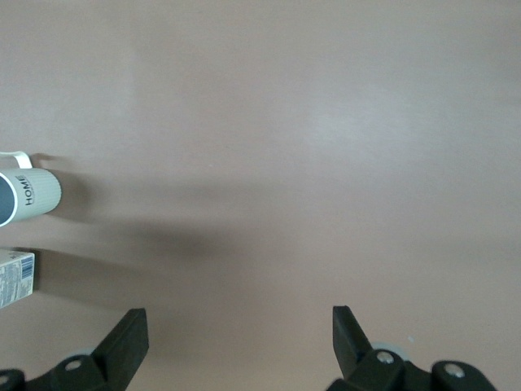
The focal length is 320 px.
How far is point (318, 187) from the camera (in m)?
0.50
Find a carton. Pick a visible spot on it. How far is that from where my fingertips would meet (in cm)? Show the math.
Where the fingertips would meet: at (241, 311), depth ≈ 16.4 cm
Carton: at (16, 276), depth ≈ 48.5 cm
Forward = object depth − fingertip depth = 48.5 − 16.4 = 32.1 cm
Right of the fingertips ≈ -37.2 cm
Down from the fingertips ≈ 6.4 cm
Distance = √(forward² + right² + down²) = √(32.1² + (-37.2)² + 6.4²) = 49.6 cm
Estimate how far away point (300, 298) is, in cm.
52.5
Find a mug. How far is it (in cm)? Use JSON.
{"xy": [28, 194], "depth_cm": 44.9}
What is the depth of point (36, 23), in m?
0.48
